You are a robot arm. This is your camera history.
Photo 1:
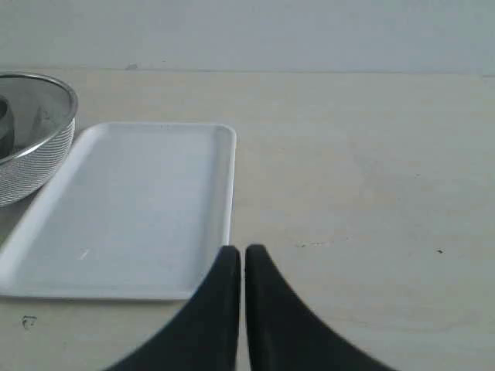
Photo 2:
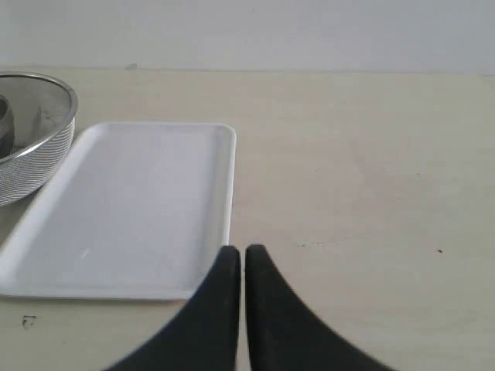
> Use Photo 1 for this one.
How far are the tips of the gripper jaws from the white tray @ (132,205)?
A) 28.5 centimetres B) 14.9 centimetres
A
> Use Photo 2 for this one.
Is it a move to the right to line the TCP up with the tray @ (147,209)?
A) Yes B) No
B
